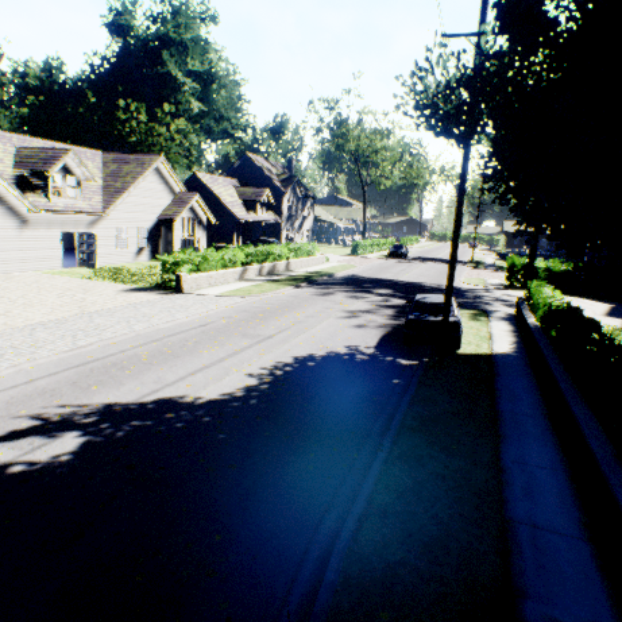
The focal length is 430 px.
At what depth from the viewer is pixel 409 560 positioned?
5279 mm

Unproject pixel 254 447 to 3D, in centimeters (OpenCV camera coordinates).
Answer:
(-99, 245, 793)

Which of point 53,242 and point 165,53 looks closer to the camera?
point 53,242

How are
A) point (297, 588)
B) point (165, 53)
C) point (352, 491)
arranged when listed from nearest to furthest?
point (297, 588) < point (352, 491) < point (165, 53)

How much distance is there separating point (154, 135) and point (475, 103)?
208 ft

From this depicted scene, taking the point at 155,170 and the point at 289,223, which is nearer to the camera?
the point at 155,170

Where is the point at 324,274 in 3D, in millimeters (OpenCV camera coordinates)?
(1090, -2707, 31800)

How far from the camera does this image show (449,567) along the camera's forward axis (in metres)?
5.19

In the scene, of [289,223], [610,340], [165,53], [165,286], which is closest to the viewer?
[610,340]

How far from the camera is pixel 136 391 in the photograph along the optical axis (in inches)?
393

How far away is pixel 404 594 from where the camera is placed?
4.80 meters

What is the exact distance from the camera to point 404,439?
8.22m

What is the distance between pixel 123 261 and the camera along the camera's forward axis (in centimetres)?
3124

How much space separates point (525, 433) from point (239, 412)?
596cm

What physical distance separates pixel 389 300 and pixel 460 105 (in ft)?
48.4

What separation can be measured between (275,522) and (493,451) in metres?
4.32

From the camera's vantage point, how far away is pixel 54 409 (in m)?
9.02

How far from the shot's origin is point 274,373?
1162 cm

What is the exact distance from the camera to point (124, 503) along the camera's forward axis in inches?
248

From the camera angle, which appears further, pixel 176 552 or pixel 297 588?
pixel 176 552

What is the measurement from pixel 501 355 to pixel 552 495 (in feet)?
26.1

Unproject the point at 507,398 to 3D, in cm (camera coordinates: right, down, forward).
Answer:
(491, 217, 1043)

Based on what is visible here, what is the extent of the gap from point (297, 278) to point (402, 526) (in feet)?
77.4
